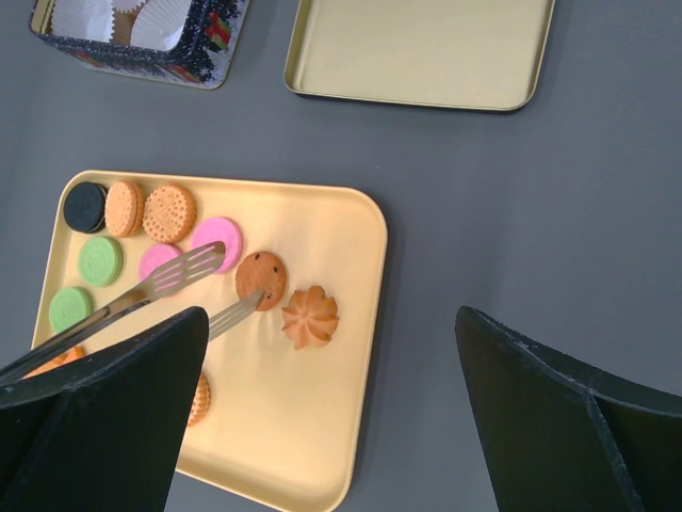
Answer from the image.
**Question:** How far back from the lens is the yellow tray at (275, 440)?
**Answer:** ~29.6 centimetres

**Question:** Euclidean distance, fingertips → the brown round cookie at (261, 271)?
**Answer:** ~16.4 centimetres

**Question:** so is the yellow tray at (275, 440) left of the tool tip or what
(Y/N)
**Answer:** Y

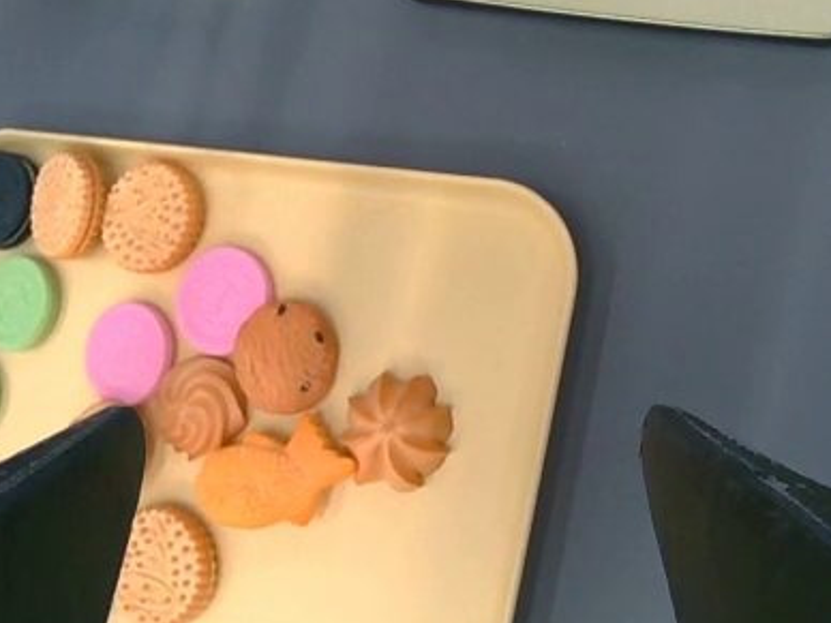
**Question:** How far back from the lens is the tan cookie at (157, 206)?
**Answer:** ~35.0 centimetres

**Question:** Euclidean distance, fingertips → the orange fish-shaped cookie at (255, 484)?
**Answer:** ~18.1 centimetres

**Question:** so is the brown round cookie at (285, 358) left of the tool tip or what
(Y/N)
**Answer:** Y

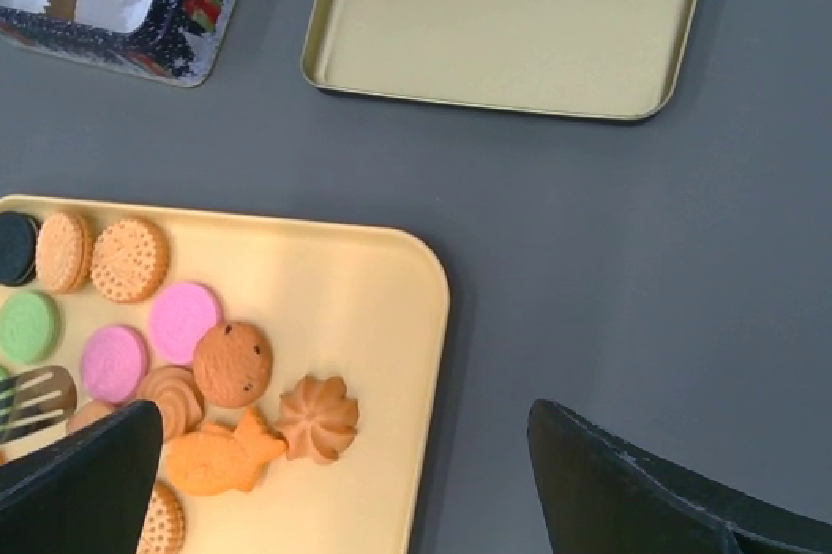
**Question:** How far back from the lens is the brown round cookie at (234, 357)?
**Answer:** ~31.1 centimetres

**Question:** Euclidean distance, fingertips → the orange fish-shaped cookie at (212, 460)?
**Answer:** ~17.7 centimetres

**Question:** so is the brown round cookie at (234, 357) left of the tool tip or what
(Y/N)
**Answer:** Y

